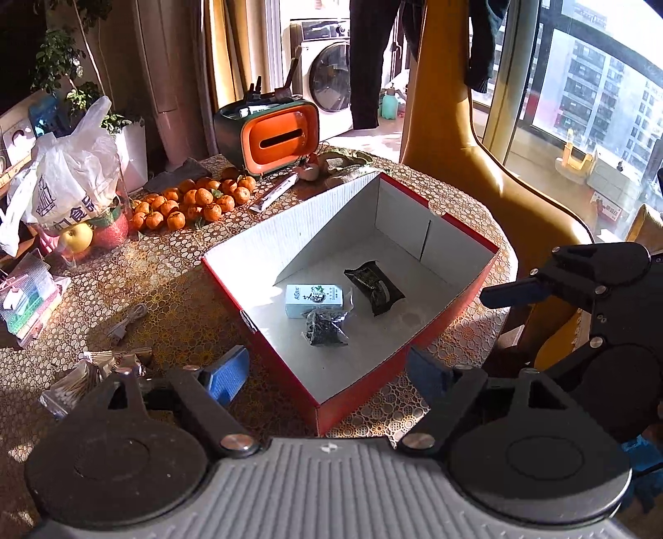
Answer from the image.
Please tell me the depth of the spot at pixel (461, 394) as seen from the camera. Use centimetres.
7.8
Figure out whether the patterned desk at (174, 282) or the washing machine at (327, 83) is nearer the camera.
patterned desk
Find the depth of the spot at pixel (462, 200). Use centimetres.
57.6
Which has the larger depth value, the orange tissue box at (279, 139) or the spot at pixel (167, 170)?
spot at pixel (167, 170)
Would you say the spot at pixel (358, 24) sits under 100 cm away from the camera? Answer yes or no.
Yes.
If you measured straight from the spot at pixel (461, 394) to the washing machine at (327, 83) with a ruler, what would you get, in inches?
79.4
